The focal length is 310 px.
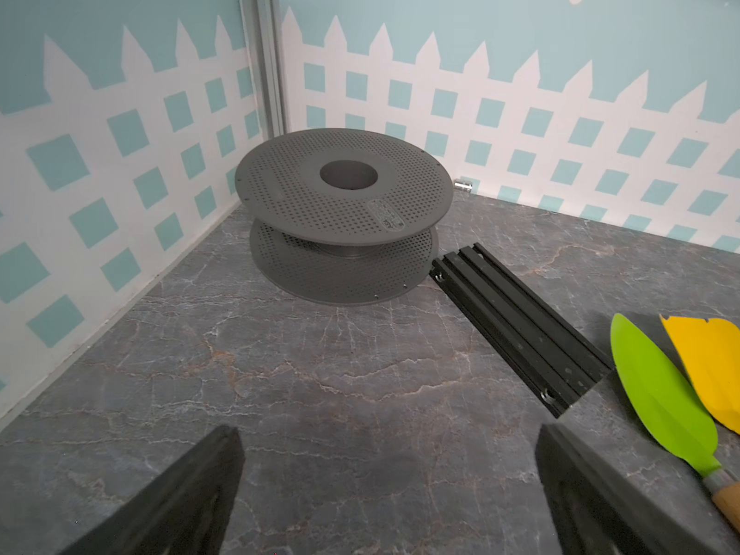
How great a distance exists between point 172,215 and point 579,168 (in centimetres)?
50.0

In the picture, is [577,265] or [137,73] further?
[577,265]

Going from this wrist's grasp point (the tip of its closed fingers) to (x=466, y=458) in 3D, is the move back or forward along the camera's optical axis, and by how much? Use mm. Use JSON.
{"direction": "forward", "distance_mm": 97}

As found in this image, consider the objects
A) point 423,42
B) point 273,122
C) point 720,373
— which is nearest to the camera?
point 720,373

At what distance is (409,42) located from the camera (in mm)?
365

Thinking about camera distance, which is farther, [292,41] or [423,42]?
[292,41]

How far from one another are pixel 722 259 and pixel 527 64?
1.075 feet

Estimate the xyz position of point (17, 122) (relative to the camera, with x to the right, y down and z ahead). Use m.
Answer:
(-0.225, -0.093, 0.207)

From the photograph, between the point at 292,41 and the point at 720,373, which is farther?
the point at 292,41

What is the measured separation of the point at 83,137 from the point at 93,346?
14.8 cm

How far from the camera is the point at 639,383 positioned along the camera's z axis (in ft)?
0.751

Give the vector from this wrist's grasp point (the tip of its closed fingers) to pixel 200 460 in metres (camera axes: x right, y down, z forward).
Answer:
(-0.047, -0.004, -0.015)

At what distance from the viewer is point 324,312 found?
0.262m

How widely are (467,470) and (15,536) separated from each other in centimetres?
22.9

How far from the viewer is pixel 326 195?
0.852ft

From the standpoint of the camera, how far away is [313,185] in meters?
0.269

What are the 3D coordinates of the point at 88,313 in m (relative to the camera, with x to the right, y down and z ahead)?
(-0.243, 0.029, 0.282)

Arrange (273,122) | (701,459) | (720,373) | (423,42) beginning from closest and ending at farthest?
1. (701,459)
2. (720,373)
3. (423,42)
4. (273,122)

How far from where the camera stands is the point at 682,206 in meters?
0.392

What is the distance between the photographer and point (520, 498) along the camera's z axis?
18.1cm

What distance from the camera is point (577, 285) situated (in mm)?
308

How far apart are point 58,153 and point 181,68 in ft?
0.459

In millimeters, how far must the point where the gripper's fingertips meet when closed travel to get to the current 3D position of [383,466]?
108

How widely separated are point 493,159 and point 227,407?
0.411 metres

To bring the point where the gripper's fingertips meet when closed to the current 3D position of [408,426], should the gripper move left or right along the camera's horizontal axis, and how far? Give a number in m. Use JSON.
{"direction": "right", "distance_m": 0.021}

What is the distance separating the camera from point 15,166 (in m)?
0.212

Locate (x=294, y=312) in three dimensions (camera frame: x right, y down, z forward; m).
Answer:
(-0.061, 0.026, 0.260)
